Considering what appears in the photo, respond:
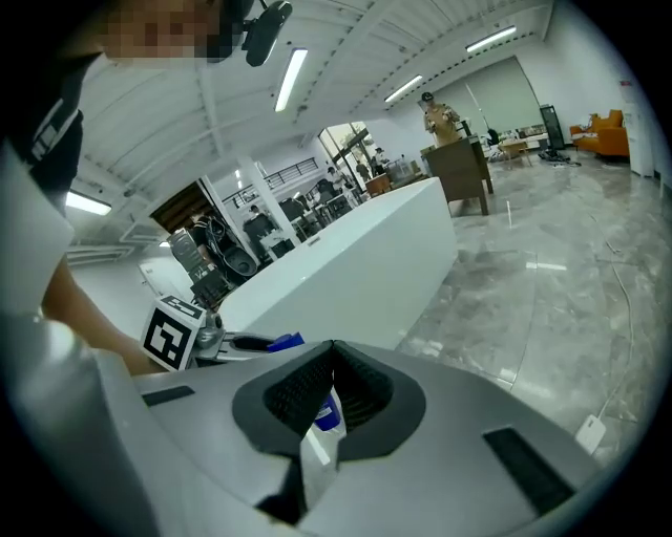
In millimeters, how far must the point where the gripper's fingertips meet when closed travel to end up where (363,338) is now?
548

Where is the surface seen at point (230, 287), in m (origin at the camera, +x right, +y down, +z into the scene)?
(-2.033, 0.393, 2.761)

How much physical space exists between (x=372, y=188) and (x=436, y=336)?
430.1cm

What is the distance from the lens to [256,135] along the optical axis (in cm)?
260.0

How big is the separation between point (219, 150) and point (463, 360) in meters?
4.041

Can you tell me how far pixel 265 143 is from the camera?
9.195 ft

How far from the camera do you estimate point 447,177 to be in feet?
4.045

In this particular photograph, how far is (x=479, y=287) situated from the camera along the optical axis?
2.269 ft

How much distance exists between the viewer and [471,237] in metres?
1.051

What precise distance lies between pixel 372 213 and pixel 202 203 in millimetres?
4179

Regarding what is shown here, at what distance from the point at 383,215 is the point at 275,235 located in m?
2.474

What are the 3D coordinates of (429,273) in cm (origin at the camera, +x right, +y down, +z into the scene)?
(51.8, 3.0, 79.8)

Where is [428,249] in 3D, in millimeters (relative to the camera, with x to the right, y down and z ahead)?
(497, -99, 773)

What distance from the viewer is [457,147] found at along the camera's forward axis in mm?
983

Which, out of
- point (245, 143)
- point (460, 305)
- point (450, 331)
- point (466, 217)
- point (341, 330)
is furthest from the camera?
point (245, 143)

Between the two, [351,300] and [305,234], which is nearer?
[351,300]

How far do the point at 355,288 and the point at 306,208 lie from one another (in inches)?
132.57

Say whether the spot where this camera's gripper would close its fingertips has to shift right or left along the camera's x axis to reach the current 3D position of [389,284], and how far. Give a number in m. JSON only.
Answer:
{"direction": "right", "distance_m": 0.227}

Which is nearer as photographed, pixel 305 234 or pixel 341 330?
pixel 341 330

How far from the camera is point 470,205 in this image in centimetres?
149.6

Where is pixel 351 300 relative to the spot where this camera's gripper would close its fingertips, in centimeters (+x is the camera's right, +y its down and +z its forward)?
(6.2, 6.1, 43.5)

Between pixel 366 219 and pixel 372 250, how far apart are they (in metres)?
0.231

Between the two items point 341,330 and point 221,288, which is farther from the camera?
point 221,288

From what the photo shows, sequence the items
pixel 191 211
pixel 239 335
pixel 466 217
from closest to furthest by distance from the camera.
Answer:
pixel 239 335
pixel 466 217
pixel 191 211

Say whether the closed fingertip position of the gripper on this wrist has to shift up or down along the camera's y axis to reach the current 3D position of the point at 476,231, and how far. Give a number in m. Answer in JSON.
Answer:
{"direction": "up", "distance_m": 0.363}

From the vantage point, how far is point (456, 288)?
78.8 centimetres

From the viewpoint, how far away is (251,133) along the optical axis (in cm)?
245.4
